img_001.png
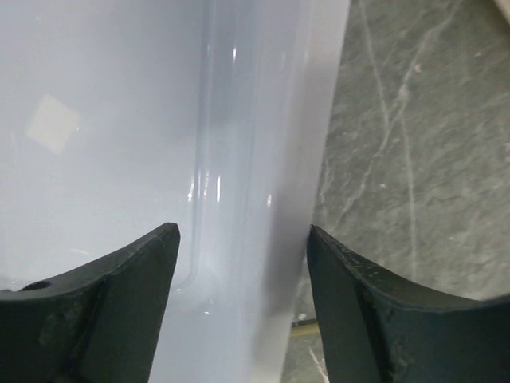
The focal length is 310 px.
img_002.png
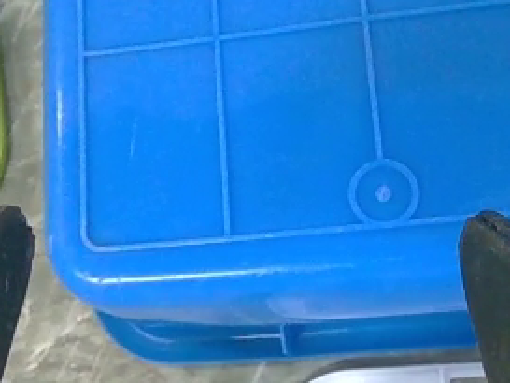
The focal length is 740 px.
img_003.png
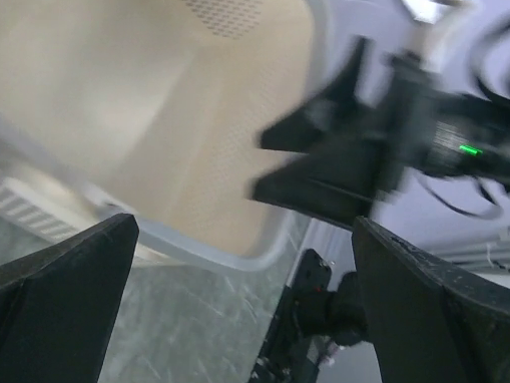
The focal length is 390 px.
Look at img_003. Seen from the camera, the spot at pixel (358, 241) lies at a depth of 13.8cm.
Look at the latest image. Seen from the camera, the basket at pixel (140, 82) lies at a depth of 48.7cm.
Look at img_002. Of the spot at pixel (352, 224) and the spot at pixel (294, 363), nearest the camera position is the spot at pixel (352, 224).
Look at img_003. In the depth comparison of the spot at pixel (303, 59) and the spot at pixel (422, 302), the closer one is the spot at pixel (422, 302).
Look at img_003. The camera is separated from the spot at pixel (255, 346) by 53.2cm.
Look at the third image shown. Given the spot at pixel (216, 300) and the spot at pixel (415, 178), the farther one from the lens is the spot at pixel (415, 178).
